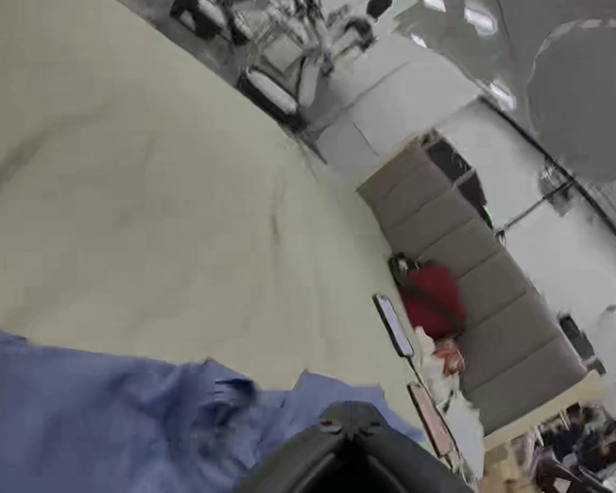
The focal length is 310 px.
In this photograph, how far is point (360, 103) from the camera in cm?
322.8

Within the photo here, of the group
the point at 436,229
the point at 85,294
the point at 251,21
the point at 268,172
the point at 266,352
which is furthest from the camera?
the point at 251,21

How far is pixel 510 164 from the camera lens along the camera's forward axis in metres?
5.979

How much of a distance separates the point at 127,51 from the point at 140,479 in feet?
2.336

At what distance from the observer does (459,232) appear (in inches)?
38.23

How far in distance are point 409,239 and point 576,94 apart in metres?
1.084

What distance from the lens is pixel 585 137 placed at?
924mm

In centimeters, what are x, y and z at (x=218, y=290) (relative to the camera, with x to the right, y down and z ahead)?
(-10.2, 4.8, 33.7)

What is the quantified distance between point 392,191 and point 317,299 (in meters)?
0.864

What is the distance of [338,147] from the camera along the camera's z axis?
10.630 ft

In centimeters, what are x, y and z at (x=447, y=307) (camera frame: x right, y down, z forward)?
(39.4, 17.2, 79.5)

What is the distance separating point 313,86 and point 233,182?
7.498ft

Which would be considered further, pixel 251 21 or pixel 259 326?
pixel 251 21

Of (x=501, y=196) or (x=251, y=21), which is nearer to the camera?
(x=251, y=21)

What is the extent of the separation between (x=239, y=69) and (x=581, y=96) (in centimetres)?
345.5

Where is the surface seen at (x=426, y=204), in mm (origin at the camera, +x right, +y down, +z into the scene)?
(443, -167, 1099)

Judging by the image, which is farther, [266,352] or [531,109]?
[531,109]

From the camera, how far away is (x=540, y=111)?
110.2 centimetres

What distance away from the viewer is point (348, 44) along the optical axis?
206.9cm

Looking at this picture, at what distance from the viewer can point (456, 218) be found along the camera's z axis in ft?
3.268

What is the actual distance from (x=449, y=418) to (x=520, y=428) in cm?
31.7

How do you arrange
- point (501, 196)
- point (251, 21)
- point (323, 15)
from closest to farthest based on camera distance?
point (323, 15) → point (251, 21) → point (501, 196)

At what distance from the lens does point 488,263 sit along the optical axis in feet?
2.829
